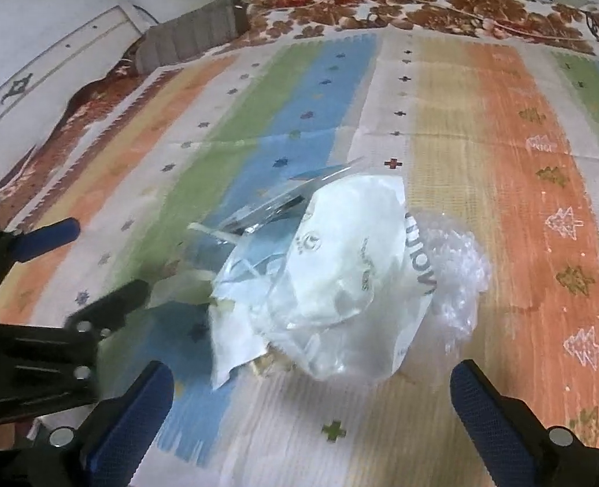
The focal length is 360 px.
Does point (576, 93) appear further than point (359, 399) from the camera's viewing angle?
Yes

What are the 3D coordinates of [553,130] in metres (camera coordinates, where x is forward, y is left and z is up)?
(0.375, -0.341, 0.161)

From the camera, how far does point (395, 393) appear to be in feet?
0.75

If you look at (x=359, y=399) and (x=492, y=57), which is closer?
(x=359, y=399)

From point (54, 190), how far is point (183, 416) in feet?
1.98

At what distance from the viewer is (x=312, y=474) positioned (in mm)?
203

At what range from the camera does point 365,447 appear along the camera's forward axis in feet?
0.68

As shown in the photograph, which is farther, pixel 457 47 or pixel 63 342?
pixel 457 47

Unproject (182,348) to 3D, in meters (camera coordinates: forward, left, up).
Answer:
(0.300, 0.106, -0.093)

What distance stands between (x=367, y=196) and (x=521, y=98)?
0.44 m

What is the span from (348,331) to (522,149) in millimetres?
337

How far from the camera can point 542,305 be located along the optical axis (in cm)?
24.1

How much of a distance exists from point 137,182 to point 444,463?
0.53 metres

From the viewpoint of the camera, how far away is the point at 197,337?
0.996ft

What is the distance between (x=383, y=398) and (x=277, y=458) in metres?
0.09

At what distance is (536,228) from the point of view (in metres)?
0.29

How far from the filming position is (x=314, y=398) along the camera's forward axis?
0.786 feet

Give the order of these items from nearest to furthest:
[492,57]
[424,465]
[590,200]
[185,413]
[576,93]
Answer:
[424,465]
[185,413]
[590,200]
[576,93]
[492,57]

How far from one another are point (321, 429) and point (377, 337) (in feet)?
0.29

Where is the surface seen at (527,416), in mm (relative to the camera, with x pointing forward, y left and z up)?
(73, -61, -46)

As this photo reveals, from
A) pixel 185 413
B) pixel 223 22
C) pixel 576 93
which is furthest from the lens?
pixel 223 22

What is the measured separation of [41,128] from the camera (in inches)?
34.09

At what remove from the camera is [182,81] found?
78.6cm
